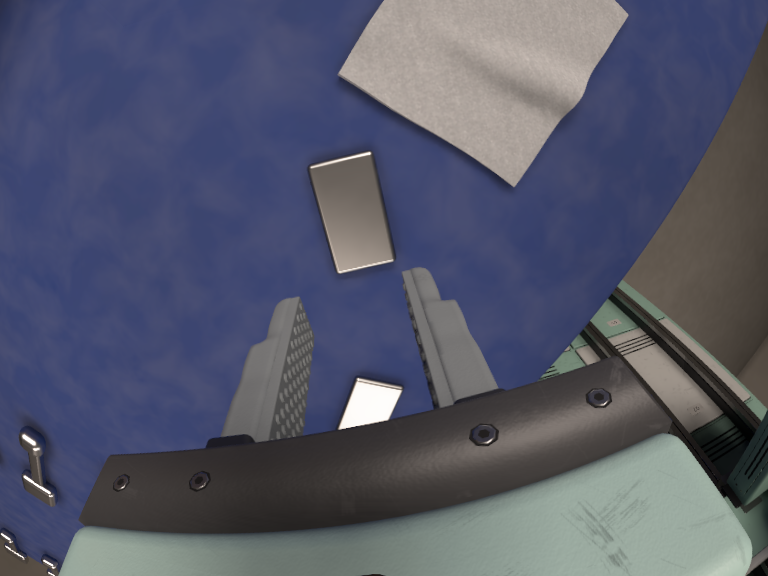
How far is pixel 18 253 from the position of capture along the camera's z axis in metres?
0.269

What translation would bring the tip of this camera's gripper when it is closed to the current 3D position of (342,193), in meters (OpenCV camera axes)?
(-0.019, -0.075, 0.122)

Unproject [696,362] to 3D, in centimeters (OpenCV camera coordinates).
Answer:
(58.2, 13.9, 54.6)

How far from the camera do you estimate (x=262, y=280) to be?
12.10 inches

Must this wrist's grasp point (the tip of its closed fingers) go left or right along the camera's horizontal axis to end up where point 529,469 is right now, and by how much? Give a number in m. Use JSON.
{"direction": "right", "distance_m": 0.032}

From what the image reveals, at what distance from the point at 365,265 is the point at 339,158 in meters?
0.085

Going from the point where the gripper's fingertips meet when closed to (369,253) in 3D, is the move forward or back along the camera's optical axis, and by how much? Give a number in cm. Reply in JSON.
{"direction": "forward", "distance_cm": 14.4}

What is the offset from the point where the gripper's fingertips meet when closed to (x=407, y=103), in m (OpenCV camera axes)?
(0.028, -0.137, 0.099)

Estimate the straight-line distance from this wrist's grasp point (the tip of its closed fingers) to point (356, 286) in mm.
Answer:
165

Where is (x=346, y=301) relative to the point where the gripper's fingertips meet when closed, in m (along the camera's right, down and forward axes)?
(-0.020, 0.005, 0.170)

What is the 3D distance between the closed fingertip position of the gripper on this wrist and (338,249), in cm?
14.7

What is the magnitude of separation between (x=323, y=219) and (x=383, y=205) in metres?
0.046

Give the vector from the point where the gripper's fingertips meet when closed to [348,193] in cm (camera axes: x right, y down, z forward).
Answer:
(-1.5, -7.5, 12.2)

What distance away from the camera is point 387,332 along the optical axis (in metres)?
0.339

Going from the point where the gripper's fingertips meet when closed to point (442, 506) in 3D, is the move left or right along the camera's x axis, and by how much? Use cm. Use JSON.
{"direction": "right", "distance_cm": 1.9}

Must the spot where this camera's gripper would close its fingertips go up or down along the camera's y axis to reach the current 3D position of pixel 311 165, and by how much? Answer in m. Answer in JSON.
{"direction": "up", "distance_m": 0.094}

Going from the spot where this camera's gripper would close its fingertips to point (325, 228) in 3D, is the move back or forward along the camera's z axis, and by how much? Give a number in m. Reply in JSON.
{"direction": "forward", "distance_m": 0.133}

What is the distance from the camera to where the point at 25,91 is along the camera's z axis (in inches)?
8.07

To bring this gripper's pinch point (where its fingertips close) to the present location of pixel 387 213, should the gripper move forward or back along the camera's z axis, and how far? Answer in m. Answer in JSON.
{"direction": "forward", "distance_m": 0.139}

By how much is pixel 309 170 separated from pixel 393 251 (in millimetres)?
89
